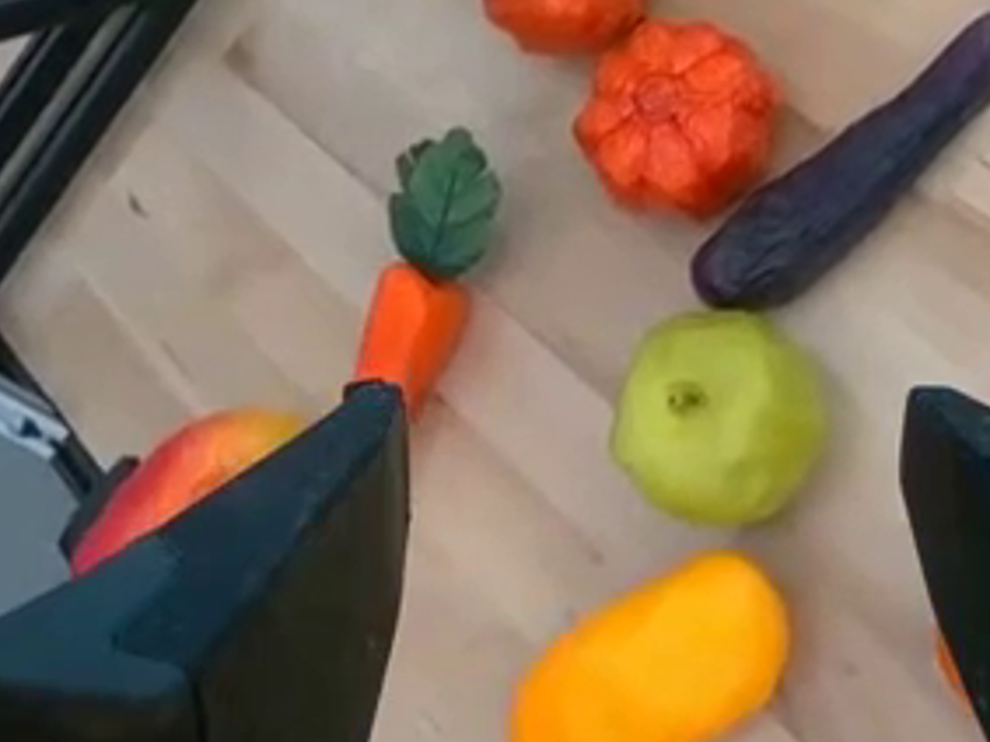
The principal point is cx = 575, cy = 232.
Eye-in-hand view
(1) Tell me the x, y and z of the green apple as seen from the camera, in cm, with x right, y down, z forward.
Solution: (5.1, 6.3, 37.6)
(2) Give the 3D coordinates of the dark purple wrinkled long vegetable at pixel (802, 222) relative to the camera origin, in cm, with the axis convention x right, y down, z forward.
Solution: (8.7, -0.5, 41.5)
